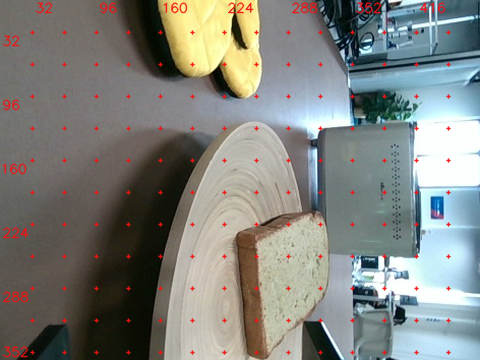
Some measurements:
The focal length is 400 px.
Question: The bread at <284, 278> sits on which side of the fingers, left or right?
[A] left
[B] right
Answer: B

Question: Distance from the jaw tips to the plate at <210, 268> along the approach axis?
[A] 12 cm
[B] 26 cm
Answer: A

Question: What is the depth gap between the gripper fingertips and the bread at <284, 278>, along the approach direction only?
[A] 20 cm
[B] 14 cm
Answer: A

